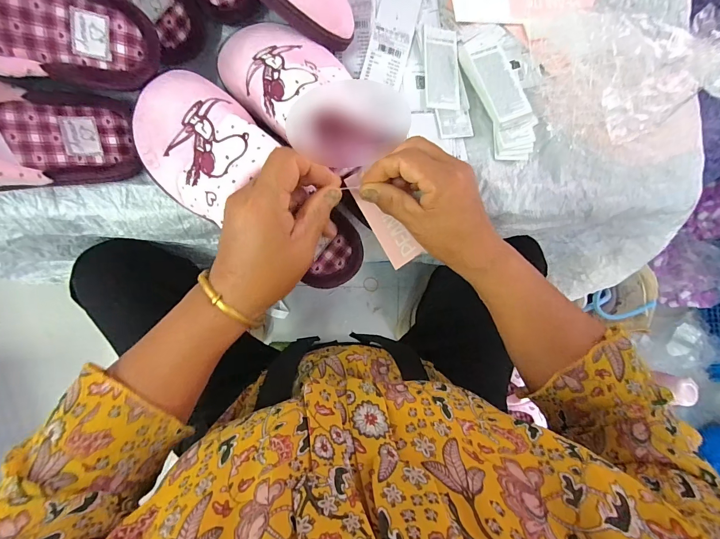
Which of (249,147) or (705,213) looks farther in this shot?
(705,213)

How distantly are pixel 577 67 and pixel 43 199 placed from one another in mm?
559

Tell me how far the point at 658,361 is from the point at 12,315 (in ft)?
5.374

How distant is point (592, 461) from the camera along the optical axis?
0.204 m

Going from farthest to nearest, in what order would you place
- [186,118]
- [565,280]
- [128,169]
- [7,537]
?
[565,280] > [128,169] > [186,118] > [7,537]

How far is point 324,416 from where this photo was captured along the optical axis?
0.245m

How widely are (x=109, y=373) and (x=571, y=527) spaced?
11.85 inches

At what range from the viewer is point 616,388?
277 mm

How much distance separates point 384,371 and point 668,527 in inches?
8.38

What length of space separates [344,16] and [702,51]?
1.269ft

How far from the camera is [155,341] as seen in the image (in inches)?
10.01

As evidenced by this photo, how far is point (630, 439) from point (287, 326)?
2.342 feet

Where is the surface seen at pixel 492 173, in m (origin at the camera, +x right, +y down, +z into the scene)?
(0.147, -0.106, 0.386)

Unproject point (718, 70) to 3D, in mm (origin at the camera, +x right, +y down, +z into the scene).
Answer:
(403, -225, 392)

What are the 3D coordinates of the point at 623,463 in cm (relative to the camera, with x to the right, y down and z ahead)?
(18.6, 13.7, 24.7)

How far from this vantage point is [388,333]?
89.8cm

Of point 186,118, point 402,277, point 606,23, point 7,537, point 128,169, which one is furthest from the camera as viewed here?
point 402,277

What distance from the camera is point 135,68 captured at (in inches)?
11.79

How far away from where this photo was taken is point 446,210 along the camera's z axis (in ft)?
0.895

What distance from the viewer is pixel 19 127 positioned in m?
0.288

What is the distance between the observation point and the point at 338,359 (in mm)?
337

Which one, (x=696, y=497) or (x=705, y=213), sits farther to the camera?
(x=705, y=213)
